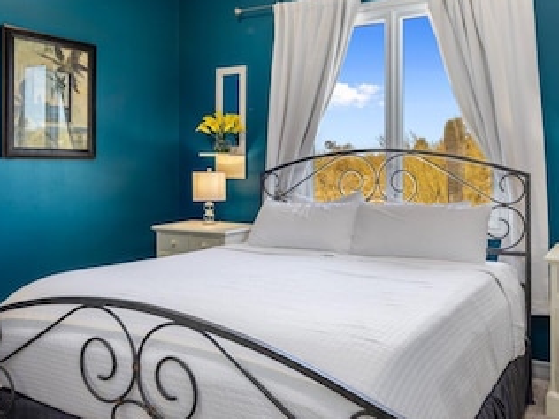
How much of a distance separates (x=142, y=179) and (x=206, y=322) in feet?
10.6

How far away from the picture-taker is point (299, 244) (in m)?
3.56

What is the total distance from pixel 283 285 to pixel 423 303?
2.11 feet

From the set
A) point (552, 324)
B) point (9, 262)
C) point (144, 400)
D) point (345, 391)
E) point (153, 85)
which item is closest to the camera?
point (345, 391)

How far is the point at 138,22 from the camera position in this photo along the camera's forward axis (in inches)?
188

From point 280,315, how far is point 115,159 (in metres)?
3.04

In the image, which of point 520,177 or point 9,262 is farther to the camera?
point 9,262

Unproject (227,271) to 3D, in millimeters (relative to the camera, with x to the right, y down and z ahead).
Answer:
(-253, 305, 2872)

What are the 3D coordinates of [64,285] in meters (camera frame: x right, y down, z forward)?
(-0.91, 0.32, 2.53)

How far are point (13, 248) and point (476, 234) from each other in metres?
3.02

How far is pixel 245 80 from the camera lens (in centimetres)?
471

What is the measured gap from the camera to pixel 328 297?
7.45ft

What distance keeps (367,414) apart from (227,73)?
379cm

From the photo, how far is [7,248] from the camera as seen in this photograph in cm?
396

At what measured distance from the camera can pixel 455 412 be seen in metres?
1.89

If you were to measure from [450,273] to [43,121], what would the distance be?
2990 millimetres

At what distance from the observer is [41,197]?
4.14 meters

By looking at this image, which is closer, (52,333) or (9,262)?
(52,333)

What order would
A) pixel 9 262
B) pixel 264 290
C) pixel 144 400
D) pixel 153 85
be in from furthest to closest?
pixel 153 85, pixel 9 262, pixel 264 290, pixel 144 400

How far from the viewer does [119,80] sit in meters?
4.62

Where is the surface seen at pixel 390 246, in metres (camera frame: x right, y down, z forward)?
(0.63, 0.21, 3.21)

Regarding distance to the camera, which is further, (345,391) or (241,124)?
(241,124)

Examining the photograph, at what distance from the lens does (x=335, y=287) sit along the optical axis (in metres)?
2.48
